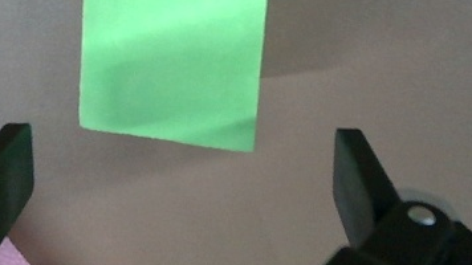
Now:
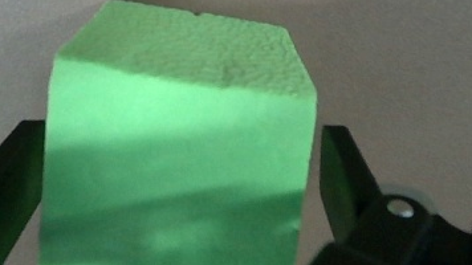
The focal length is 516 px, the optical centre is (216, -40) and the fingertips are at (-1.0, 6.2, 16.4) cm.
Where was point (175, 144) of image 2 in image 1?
[169, 22]
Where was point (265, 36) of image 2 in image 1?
out of view
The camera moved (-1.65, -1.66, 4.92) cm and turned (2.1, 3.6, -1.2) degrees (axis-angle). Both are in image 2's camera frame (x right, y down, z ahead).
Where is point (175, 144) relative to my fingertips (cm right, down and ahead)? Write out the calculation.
Match in image 1: (169, 22)
Lens distortion: small
Without the rotation = (169, 22) rotated by (-2.1, -3.6, 1.2) degrees = (134, 40)
Parallax in y = 40 - 144 = -104 px
Pixels from centre = 40 - (-40) = 80 px
Depth = (focal length * move down - pixels from centre * move ahead) / parallax = (516 * (-1.66) - 80 * 4.92) / (-104) = (-856.56 - 393.6) / (-104) = -1250.16 / (-104) = 12.0 cm
Right of the camera = (x - centre x) * depth / focal length = (175 - 216) * 12.0 / 516 = -1.0 cm
Down from the camera = (y - centre y) * depth / focal length = (144 - (-40)) * 12.0 / 516 = 4.3 cm
Offset = (right, down, depth) - fingertips = (-1.0, 4.3, 12.0) - (-1.0, 6.2, 16.4) = (0.0, -1.9, -4.4) cm
Between the fingers? no
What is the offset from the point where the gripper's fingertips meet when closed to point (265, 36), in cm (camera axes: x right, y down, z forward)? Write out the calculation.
Match in image 1: out of view, so can't triangulate
Depth ~ 15.6 cm
Right of the camera = (x - centre x) * depth / focal length = (265 - 216) * 15.6 / 516 = 1.5 cm
Down from the camera = (y - centre y) * depth / focal length = (36 - (-40)) * 15.6 / 516 = 2.3 cm
Offset = (right, down, depth) - fingertips = (1.5, 2.3, 15.6) - (-1.0, 6.2, 16.4) = (2.5, -3.9, -0.8) cm
Between the fingers? no
